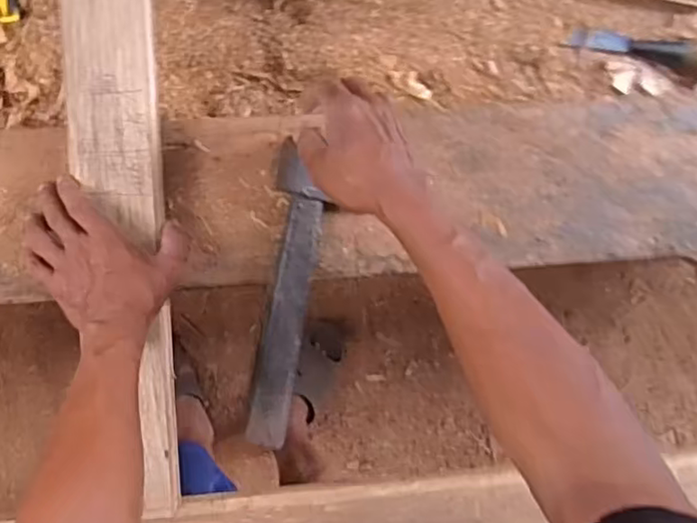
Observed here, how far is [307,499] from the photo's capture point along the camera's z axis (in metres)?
0.69

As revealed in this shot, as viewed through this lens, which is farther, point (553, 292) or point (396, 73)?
point (553, 292)

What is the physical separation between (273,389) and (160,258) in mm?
187

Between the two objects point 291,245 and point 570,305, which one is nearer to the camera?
point 291,245

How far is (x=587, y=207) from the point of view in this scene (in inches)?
30.77

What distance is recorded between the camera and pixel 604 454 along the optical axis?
0.42 m

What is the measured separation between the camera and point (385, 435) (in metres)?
1.41

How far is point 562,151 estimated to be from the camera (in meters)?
0.77

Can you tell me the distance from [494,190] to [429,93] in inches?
6.61

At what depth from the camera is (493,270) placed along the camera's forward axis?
479mm

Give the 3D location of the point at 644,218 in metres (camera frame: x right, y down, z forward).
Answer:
(0.315, -0.049, 0.804)

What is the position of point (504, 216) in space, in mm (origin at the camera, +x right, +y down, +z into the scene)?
(161, -50, 753)

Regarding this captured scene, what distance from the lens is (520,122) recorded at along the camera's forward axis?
2.479 ft

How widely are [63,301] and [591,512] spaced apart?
437 millimetres

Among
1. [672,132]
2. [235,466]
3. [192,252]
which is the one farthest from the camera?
[235,466]

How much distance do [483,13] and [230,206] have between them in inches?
17.00

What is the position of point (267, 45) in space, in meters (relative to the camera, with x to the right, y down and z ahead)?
(-0.103, -0.269, 0.791)

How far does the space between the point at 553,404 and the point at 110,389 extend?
0.31 meters

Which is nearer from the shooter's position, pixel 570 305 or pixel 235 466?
pixel 235 466

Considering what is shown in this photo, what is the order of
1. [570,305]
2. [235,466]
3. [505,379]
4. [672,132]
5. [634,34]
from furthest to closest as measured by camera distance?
[570,305]
[235,466]
[634,34]
[672,132]
[505,379]

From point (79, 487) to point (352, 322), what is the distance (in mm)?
970

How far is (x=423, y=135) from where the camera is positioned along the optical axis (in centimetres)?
71.2

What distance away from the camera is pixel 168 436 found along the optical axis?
0.63 m
